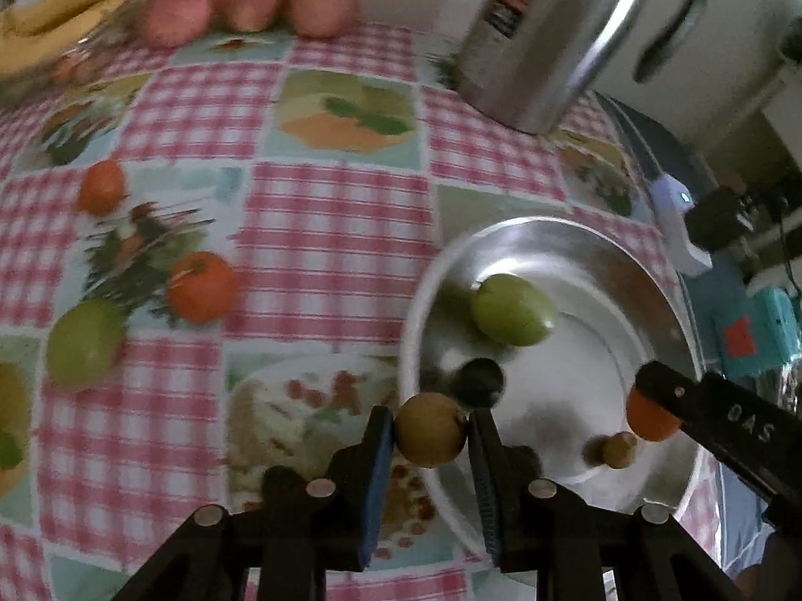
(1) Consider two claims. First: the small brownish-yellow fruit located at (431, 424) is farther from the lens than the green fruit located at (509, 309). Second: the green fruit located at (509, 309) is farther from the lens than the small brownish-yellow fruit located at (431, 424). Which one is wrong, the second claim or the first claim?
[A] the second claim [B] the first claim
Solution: B
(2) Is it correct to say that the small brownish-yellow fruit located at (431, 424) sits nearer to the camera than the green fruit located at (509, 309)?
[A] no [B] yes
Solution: B
